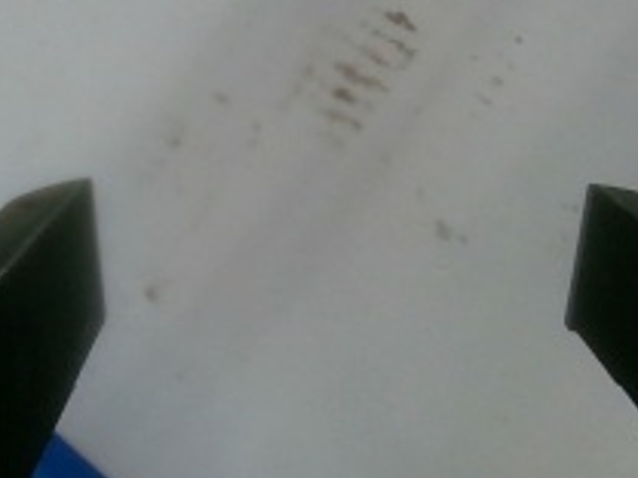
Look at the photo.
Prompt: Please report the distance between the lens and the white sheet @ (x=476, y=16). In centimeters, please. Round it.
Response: 32 centimetres

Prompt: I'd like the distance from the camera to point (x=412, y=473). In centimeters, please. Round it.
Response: 32 centimetres

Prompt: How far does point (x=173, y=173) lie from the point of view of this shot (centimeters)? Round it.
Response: 33 centimetres

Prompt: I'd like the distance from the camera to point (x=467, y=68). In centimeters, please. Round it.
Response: 32 centimetres

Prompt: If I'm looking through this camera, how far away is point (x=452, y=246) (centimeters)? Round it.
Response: 32 centimetres

